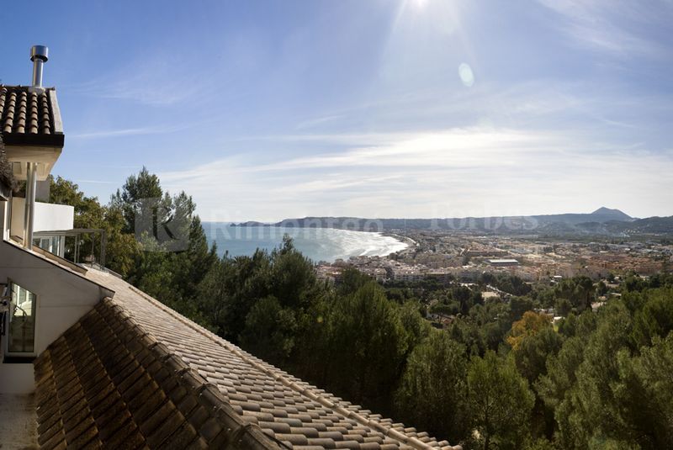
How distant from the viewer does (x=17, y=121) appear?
196 inches

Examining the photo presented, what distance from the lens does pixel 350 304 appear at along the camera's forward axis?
16.2 meters

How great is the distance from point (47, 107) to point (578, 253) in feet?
240

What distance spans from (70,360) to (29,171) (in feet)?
9.85

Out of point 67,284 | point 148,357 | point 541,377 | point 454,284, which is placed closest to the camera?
point 148,357

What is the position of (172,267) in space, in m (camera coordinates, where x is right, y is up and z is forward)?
(-7.84, -2.01, 21.64)

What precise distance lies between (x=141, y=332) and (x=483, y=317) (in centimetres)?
3759

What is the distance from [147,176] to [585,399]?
22.8 m

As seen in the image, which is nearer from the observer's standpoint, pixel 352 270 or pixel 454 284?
pixel 352 270

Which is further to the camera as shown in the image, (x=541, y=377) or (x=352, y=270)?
(x=352, y=270)

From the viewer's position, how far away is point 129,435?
1.97m

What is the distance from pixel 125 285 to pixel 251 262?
1389 cm

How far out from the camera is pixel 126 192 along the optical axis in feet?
81.8

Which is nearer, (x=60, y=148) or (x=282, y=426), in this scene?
(x=282, y=426)

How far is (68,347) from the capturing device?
378cm

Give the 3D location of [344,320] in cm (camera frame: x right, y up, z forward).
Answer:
(28, -335, 1592)

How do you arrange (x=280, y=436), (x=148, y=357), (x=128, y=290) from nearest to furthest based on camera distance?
(x=280, y=436), (x=148, y=357), (x=128, y=290)

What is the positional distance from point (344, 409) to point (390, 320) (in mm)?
12155

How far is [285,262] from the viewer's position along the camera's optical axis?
67.9ft

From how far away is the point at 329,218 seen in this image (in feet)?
243

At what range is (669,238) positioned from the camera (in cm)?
6444

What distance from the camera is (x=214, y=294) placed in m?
21.0

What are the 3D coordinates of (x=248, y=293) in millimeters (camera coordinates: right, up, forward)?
(-3968, -3113, 20391)
